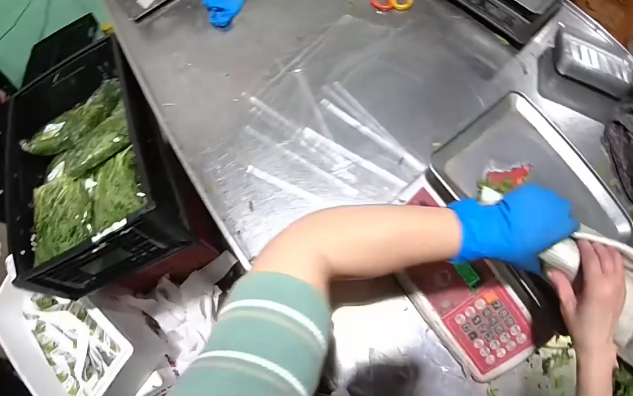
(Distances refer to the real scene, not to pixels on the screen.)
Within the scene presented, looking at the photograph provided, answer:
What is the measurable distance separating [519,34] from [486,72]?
0.509ft

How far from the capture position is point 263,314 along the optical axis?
0.749 ft

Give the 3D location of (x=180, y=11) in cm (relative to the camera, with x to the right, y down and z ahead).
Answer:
(-37.1, -51.2, 82.7)

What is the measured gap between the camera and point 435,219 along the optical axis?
31.4cm

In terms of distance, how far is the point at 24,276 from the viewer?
1.778ft

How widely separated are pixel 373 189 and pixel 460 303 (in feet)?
0.78

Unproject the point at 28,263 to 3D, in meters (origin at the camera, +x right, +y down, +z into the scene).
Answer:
(-0.629, 0.171, 0.588)

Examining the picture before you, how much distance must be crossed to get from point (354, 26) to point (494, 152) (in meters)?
0.44

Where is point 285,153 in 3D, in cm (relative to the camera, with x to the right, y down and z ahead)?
(-5.5, -7.9, 62.0)

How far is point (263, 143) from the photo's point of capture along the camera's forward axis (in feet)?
2.06

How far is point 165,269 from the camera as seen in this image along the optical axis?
3.826 feet

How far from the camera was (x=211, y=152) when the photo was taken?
2.074 ft

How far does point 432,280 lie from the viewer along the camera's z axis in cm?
49.0

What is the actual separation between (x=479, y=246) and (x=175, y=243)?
2.083 ft

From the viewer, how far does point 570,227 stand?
0.32 m

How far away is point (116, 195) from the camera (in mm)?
642
